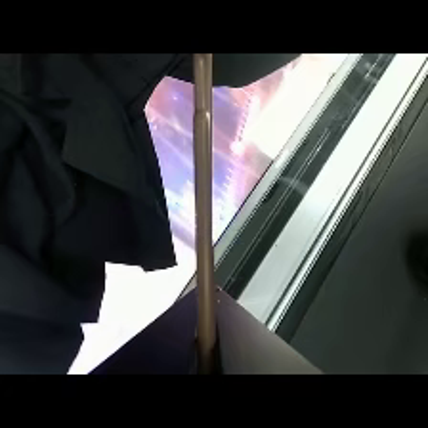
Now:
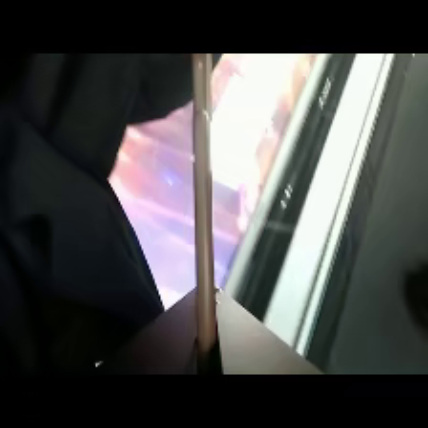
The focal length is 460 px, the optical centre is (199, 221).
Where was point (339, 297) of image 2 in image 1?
[341, 248]
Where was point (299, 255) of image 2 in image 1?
[310, 203]
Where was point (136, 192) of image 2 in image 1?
[166, 119]
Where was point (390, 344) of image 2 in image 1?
[383, 301]
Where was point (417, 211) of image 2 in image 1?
out of view
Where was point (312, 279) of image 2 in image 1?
[318, 228]
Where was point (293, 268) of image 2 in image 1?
[302, 214]
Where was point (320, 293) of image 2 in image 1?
[323, 241]
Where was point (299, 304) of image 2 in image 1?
[300, 248]
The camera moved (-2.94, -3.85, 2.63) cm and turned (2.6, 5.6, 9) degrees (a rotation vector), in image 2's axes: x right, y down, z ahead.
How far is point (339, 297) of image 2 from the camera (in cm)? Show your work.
Match in image 1: (341, 248)
Lens distortion: small
Without the rotation = (341, 248) rotated by (-2.6, -5.6, -9) degrees = (298, 249)
Parallax in y = 249 − 297 = -48 px
Pixels from centre = 249 − 221 = 28 px
Depth = (focal length × move down − pixels from centre × move ahead) / parallax = (460 × (-3.85) − 28 × 2.63) / (-48) = (-1771 − 73.64) / (-48) = -1844.64 / (-48) = 38.4 cm
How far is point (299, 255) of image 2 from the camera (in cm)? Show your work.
Match in image 1: (310, 203)
Lens distortion: small
Without the rotation = (310, 203) rotated by (-2.6, -5.6, -9) degrees = (261, 211)
Parallax in y = 211 − 255 = -44 px
Pixels from centre = 211 − 221 = -10 px
Depth = (focal length × move down − pixels from centre × move ahead) / parallax = (460 × (-3.85) − (-10) × 2.63) / (-44) = (-1771 − (-26.3)) / (-44) = -1744.7 / (-44) = 39.7 cm
